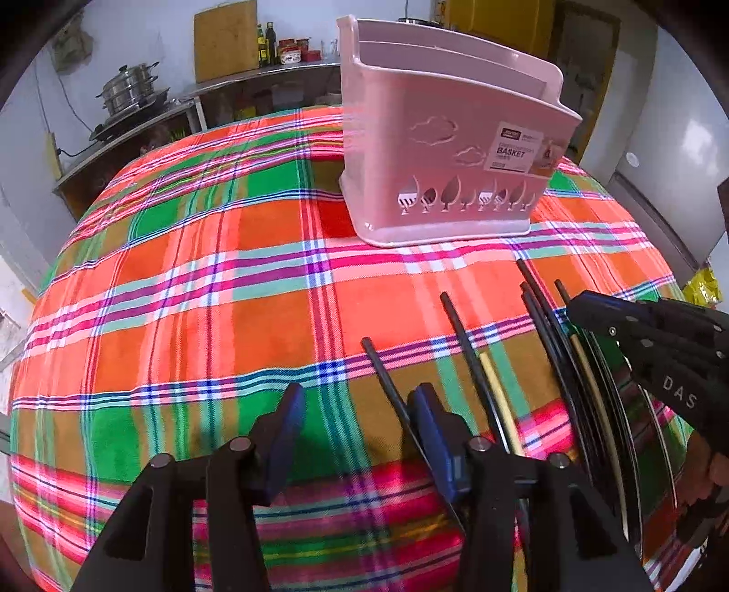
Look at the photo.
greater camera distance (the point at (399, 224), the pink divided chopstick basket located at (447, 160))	point at (399, 224)
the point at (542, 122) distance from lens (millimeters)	105
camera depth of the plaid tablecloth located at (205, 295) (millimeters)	147
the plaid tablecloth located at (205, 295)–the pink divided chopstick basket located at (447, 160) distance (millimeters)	157
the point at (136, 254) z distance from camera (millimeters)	166
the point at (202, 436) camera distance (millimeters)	109
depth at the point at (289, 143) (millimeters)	237
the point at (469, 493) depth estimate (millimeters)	62
